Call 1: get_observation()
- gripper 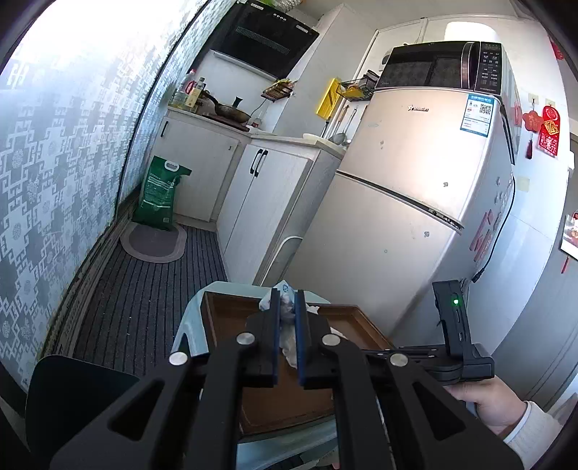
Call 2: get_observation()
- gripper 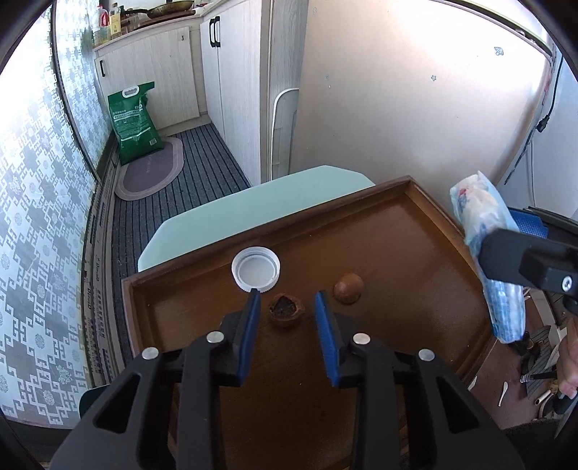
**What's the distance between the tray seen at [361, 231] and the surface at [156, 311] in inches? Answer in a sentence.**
Going straight from the tray seen at [361, 231] to the surface at [156, 311] covers 6.5 inches.

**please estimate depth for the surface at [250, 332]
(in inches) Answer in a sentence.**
In camera coordinates, the surface at [250, 332] has a depth of 3.5 inches.

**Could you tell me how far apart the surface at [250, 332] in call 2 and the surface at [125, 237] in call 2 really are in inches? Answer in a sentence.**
Going straight from the surface at [250, 332] in call 2 to the surface at [125, 237] in call 2 covers 32.7 inches.

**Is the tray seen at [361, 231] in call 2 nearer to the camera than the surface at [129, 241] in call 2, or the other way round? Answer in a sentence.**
In the depth comparison of the surface at [129, 241] in call 2 and the tray seen at [361, 231] in call 2, the closer one is the tray seen at [361, 231] in call 2.

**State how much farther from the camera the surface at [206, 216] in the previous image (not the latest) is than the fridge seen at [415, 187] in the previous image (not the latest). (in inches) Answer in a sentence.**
The additional distance from the camera to the surface at [206, 216] in the previous image (not the latest), beyond the fridge seen at [415, 187] in the previous image (not the latest), is 43.0 inches.

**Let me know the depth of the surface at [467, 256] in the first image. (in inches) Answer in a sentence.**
The surface at [467, 256] in the first image lies at roughly 15.4 inches from the camera.

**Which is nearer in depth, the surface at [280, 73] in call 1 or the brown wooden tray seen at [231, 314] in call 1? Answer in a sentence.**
In the depth comparison of the surface at [280, 73] in call 1 and the brown wooden tray seen at [231, 314] in call 1, the closer one is the brown wooden tray seen at [231, 314] in call 1.

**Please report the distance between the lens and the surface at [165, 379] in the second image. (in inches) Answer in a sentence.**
From where the picture was taken, the surface at [165, 379] in the second image is about 2.3 inches away.

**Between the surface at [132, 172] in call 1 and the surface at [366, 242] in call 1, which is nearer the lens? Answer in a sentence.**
Between the surface at [366, 242] in call 1 and the surface at [132, 172] in call 1, the lens is nearest to the surface at [366, 242] in call 1.

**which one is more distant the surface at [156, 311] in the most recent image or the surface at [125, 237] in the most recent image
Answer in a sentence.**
Comparing how far the surface at [156, 311] in the most recent image and the surface at [125, 237] in the most recent image are from the camera, the farther is the surface at [125, 237] in the most recent image.

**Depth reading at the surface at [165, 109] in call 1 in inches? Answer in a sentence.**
The camera depth at the surface at [165, 109] in call 1 is 41.3 inches.

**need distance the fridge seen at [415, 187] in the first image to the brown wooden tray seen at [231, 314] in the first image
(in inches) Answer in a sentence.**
The fridge seen at [415, 187] in the first image and the brown wooden tray seen at [231, 314] in the first image sit about 15.7 inches from each other.

